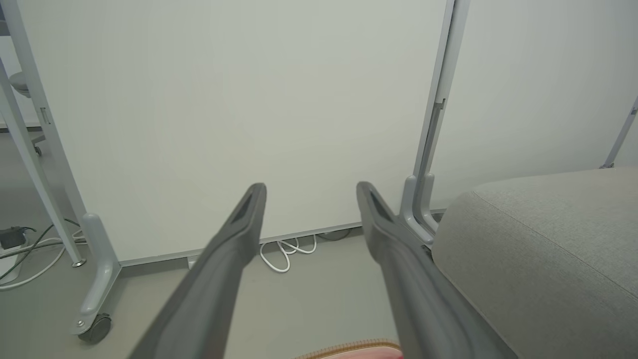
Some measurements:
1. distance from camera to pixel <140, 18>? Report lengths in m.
0.484
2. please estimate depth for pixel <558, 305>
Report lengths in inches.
14.4
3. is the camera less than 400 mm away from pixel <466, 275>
no
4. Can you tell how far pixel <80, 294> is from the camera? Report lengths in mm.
662
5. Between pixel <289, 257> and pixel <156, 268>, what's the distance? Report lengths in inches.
16.9
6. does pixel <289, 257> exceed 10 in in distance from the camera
yes
